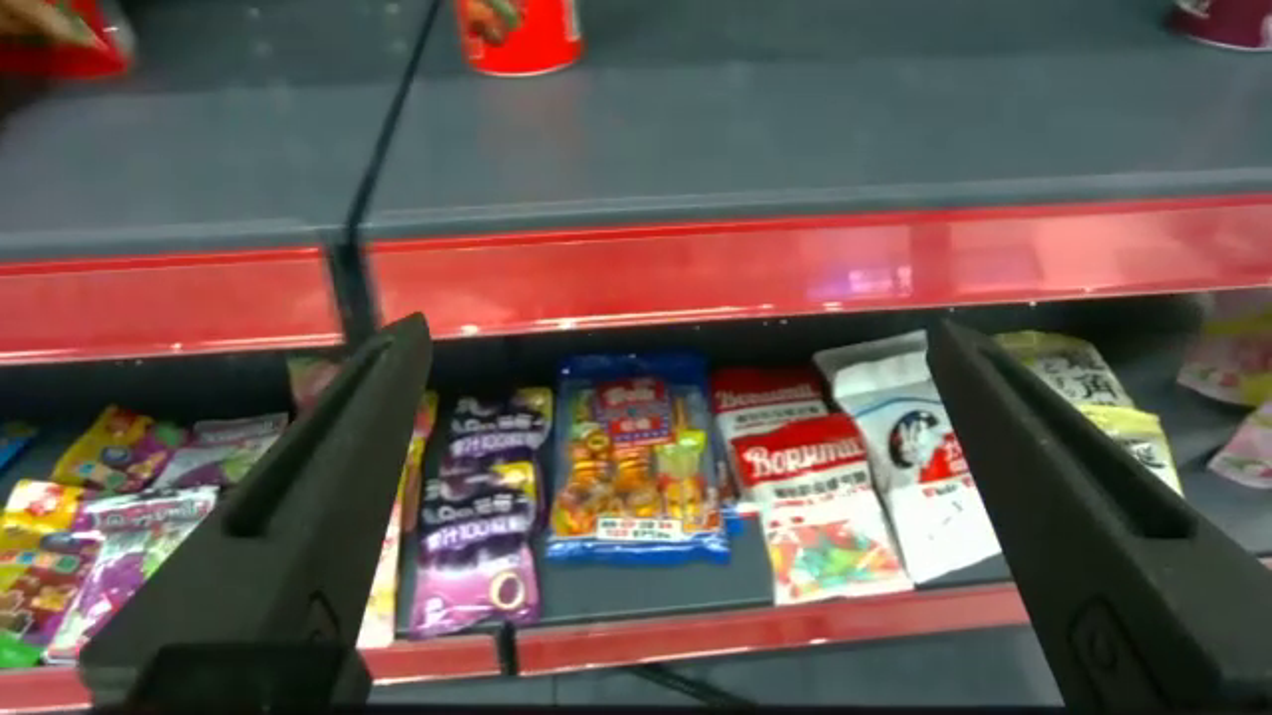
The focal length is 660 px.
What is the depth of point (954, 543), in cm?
59.3
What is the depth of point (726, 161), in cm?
28.7
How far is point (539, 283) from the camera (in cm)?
26.7
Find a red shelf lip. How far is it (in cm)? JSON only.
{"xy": [527, 281], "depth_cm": 26.6}
